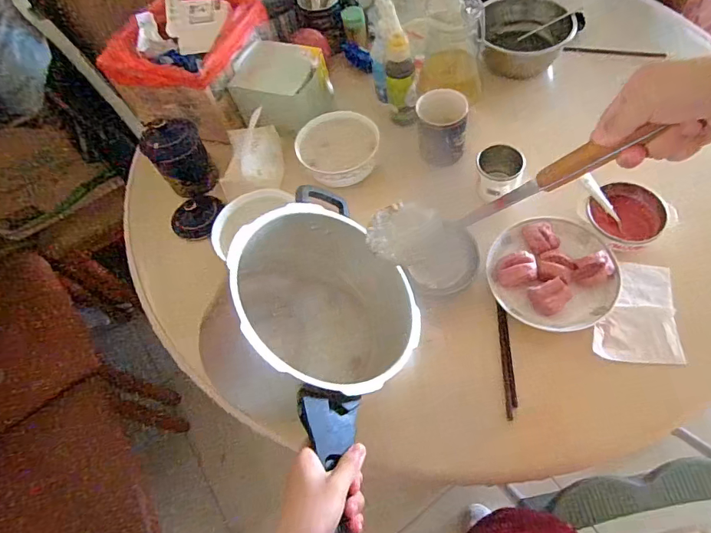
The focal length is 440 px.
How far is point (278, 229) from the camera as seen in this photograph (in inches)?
24.94

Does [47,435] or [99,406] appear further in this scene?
[99,406]

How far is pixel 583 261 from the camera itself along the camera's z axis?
63.0cm

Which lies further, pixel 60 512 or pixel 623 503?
pixel 60 512

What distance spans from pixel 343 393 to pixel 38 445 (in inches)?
40.36

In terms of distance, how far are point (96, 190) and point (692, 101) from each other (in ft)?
4.28

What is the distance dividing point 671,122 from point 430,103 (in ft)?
1.64

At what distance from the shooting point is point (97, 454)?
122.8 centimetres

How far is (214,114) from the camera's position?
823 mm

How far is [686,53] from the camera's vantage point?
2.996ft

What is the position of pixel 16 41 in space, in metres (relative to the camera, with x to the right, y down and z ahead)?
(-0.675, -0.456, 0.971)

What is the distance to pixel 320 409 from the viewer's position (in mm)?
439

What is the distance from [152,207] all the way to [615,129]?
749 mm

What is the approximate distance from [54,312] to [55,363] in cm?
13.3

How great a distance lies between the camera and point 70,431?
3.938ft

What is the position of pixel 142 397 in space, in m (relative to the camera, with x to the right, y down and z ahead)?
(-0.611, 0.384, 1.372)

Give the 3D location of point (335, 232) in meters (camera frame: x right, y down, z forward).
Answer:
(-0.024, -0.049, 0.636)

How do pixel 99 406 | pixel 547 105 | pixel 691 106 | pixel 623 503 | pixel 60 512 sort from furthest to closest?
pixel 99 406
pixel 60 512
pixel 547 105
pixel 623 503
pixel 691 106

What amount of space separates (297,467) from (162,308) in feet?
1.44

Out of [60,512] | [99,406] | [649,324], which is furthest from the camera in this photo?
[99,406]

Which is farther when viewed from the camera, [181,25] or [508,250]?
[181,25]

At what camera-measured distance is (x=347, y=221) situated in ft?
1.91

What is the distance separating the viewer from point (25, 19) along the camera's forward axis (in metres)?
0.95
